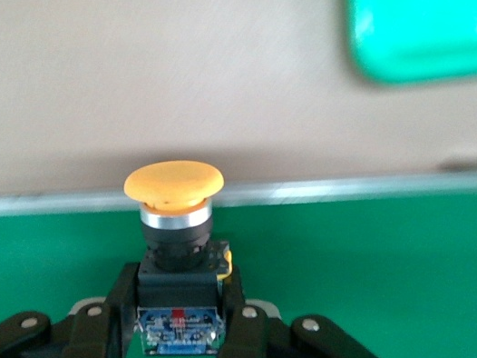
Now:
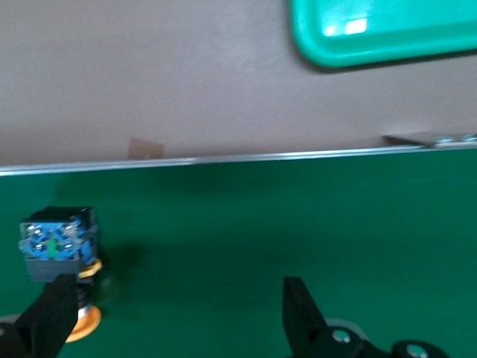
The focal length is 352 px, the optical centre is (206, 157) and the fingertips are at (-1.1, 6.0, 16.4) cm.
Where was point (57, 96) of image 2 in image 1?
[66, 112]
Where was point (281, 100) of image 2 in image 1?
[330, 118]
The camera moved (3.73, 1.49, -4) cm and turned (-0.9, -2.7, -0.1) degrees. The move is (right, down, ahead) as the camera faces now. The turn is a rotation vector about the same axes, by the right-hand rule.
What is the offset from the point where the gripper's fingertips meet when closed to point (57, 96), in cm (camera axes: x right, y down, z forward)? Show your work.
In image 1: (66, 112)
Lens distortion: small
Without the rotation = (66, 112) rotated by (0.9, 2.7, 0.1) degrees = (85, 107)
Shift in x = 85 - 57 = 28 px
Pixels from centre = 85 - 206 = -121 px
Depth = (focal length · move right - pixels from centre · move ahead) / shift = (352 · 3.73 - (-121) · (-4)) / 28 = (1312.96 - 484) / 28 = 828.96 / 28 = 29.6 cm
Right of the camera = (x - centre x) · depth / focal length = (57 - 206) · 29.6 / 352 = -12.5 cm
Down from the camera = (y - centre y) · depth / focal length = (96 - 157) · 29.6 / 352 = -5.1 cm
Offset = (right, down, depth) - fingertips = (-12.5, -5.1, 29.6) - (-1.1, 6.0, 16.4) = (-11.4, -11.1, 13.2) cm
Would the fingertips close on that exact spot? no
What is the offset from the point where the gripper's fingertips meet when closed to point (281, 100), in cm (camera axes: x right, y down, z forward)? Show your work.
In image 1: (330, 118)
Lens distortion: small
Without the rotation = (330, 118) rotated by (0.9, 2.7, 0.1) degrees = (349, 112)
Shift in x = 349 - 281 = 68 px
Pixels from centre = 349 - 206 = 143 px
Depth = (focal length · move right - pixels from centre · move ahead) / shift = (352 · 3.73 - 143 · (-4)) / 68 = (1312.96 - (-572)) / 68 = 1884.96 / 68 = 27.7 cm
Right of the camera = (x - centre x) · depth / focal length = (281 - 206) · 27.7 / 352 = 5.9 cm
Down from the camera = (y - centre y) · depth / focal length = (100 - 157) · 27.7 / 352 = -4.5 cm
Offset = (right, down, depth) - fingertips = (5.9, -4.5, 27.7) - (-1.1, 6.0, 16.4) = (7.0, -10.5, 11.3) cm
Would the fingertips close on that exact spot? no
